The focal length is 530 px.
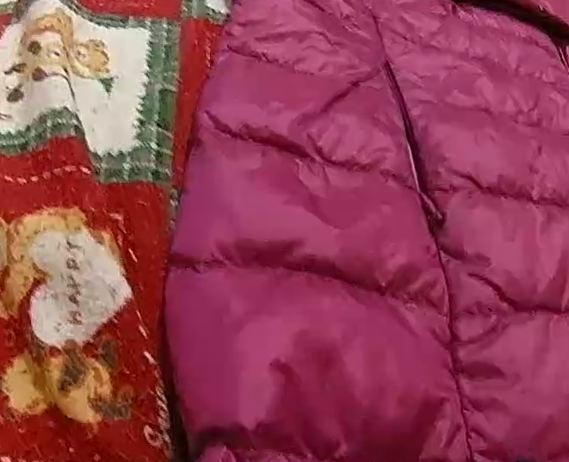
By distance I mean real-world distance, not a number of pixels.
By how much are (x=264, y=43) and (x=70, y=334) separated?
120 millimetres

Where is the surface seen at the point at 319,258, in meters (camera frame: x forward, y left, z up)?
(0.128, -0.008, -0.007)

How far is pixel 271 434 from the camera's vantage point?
3.79 inches

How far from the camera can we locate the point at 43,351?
4.11 inches

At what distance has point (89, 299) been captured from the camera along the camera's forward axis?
110 millimetres

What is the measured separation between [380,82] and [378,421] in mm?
127

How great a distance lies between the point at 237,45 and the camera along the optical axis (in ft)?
0.58

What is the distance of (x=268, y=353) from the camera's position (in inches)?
4.19

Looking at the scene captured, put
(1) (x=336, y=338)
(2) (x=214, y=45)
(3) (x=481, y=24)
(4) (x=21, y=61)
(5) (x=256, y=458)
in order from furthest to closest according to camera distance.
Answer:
(3) (x=481, y=24) → (2) (x=214, y=45) → (4) (x=21, y=61) → (1) (x=336, y=338) → (5) (x=256, y=458)

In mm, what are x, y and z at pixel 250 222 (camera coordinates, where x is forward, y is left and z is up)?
(128, 8, 2)

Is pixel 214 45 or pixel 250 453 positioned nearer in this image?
pixel 250 453

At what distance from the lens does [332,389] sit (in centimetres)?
10.5

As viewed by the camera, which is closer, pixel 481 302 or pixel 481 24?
pixel 481 302

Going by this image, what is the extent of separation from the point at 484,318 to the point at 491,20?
0.21 meters

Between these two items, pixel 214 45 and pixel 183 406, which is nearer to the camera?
pixel 183 406

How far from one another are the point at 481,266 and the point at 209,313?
0.08 metres

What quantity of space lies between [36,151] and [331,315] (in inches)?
3.50

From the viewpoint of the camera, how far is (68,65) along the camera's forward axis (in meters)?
0.15

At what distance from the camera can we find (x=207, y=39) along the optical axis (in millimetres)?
192

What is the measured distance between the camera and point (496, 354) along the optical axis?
0.403 feet

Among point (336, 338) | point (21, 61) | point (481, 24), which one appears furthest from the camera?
point (481, 24)

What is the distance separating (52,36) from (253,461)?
0.15 metres

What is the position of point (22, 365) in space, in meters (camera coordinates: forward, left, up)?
(0.107, 0.060, -0.027)
